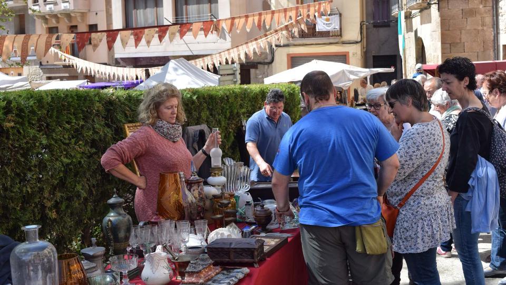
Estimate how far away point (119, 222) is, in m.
3.232
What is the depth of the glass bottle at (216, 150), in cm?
430.5
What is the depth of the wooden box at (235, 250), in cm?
304.1
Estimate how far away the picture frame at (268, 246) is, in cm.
343.4
